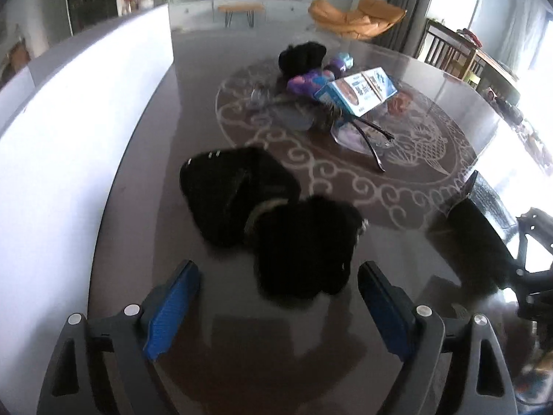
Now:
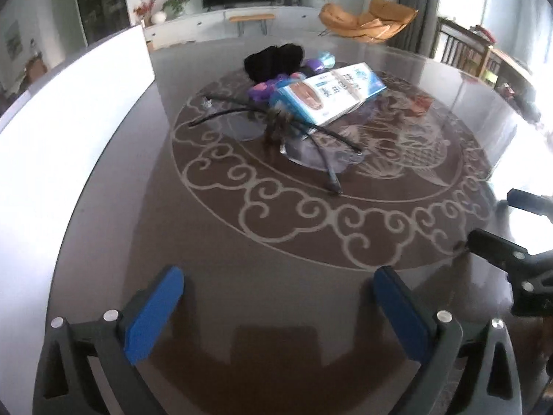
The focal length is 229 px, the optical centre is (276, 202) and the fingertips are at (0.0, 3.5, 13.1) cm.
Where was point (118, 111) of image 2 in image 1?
[145, 91]
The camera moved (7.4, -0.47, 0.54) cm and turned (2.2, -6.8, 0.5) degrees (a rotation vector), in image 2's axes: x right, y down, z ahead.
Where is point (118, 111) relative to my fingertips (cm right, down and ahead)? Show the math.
In image 1: (145, 91)
Lens distortion: too large to triangulate
Depth by eye ≈ 21.3 cm
Right of the camera ≈ -19.4 cm
Down from the camera ≈ -11.1 cm
Offset = (right, down, depth) - fingertips = (-19.4, -11.1, 21.3) - (0.0, 3.5, 13.1) = (-19.4, -14.6, 8.2) cm
Is that point where the fingertips would close? no
